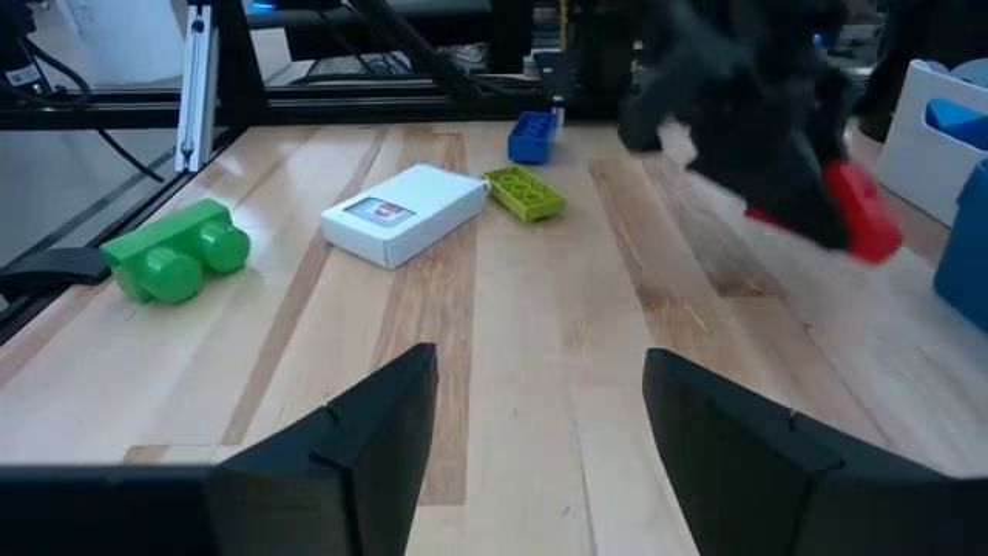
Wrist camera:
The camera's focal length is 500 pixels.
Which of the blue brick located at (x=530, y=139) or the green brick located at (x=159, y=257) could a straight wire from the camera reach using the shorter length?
the green brick
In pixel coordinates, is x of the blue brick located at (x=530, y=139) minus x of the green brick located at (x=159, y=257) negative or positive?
positive
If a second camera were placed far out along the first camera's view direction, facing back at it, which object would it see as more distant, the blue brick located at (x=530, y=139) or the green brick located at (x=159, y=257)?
the green brick
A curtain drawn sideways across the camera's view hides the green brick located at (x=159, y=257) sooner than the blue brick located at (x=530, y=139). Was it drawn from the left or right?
left
